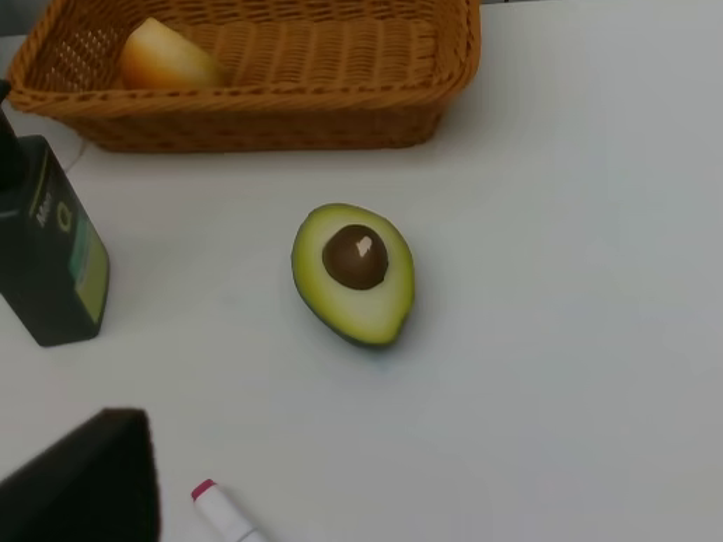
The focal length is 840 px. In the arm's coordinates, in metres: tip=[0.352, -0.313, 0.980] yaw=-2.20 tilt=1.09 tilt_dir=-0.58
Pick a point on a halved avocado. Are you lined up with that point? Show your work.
Halved avocado: at (355, 272)
Going straight down, the gripper lands: below the picture
Offset right in the picture ~ -0.073 m
Offset up in the picture ~ 0.212 m
Picture right, in the arm's axes = (cos(yaw), sin(yaw)) = (cos(-2.20), sin(-2.20)) = (-0.589, -0.808)
Picture up, in the arm's axes = (-sin(yaw), cos(yaw)) = (0.808, -0.589)
Move = offset right * picture right + offset up * picture up = -0.073 * (-0.589, -0.808) + 0.212 * (0.808, -0.589) = (0.214, -0.066) m
Target = tip + move = (0.352, -0.313) + (0.214, -0.066) = (0.566, -0.379) m
Distance to move = sqrt(0.214**2 + (-0.066)**2) = 0.224 m
Lined up (within 0.02 m)? 0.224 >= 0.02, so no
